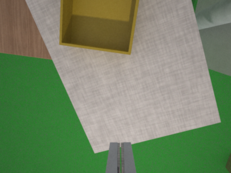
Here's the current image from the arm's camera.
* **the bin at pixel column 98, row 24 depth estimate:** 0.418 m
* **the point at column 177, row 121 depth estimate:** 0.466 m
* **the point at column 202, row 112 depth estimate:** 0.450 m
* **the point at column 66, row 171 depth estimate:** 1.748 m
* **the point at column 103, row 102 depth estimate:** 0.479 m
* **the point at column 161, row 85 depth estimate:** 0.443 m
